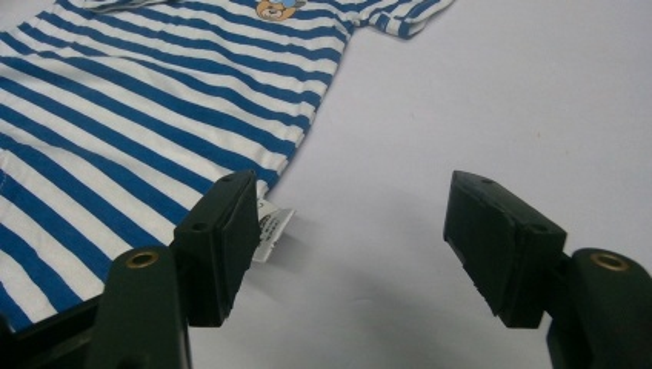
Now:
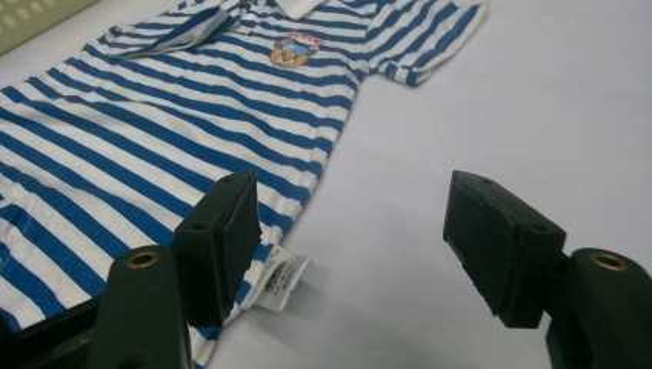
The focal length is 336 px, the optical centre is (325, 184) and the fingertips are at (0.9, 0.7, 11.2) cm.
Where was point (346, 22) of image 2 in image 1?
out of view
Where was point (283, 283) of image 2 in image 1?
[267, 235]
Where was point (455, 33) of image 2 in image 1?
out of view
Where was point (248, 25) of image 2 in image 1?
out of view
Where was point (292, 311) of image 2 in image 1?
[275, 262]
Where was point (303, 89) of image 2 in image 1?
[291, 43]
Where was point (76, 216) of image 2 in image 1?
[53, 173]
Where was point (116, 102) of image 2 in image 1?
[92, 57]
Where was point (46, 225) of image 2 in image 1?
[23, 182]
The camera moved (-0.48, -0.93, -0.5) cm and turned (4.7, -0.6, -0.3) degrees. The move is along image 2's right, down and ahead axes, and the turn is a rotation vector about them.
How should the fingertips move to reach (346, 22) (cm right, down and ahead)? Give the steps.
Match in image 1: out of view, so can't triangulate
Depth ≈ 28.3 cm
Right of the camera ≈ 1.8 cm
Down from the camera ≈ -13.8 cm
Offset = (right, down, depth) - fingertips = (1.8, -13.8, 28.3) - (0.9, 0.7, 11.2) = (0.9, -14.5, 17.1) cm
Between the fingers? no
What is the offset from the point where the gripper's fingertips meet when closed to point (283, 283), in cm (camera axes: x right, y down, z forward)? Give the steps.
Match in image 1: (267, 235)
Lens distortion: small
Corrected for the turn = (267, 235) rotated by (-4.7, 0.6, 0.3) degrees = (269, 263)
Parallax in y = 263 - 283 = -20 px
Pixels from centre = 263 - 184 = 79 px
Depth = (focal length × move down - pixels from centre × move ahead) / parallax = (336 × (-0.93) - 79 × (-0.5)) / (-20) = (-312.48 - (-39.5)) / (-20) = -272.98 / (-20) = 13.6 cm
Right of the camera = (x - centre x) × depth / focal length = (283 - 325) × 13.6 / 336 = -1.7 cm
Down from the camera = (y - centre y) × depth / focal length = (283 - 184) × 13.6 / 336 = 4.0 cm
Offset = (right, down, depth) - fingertips = (-1.7, 4.0, 13.6) - (0.9, 0.7, 11.2) = (-2.6, 3.3, 2.4) cm
Between the fingers? no
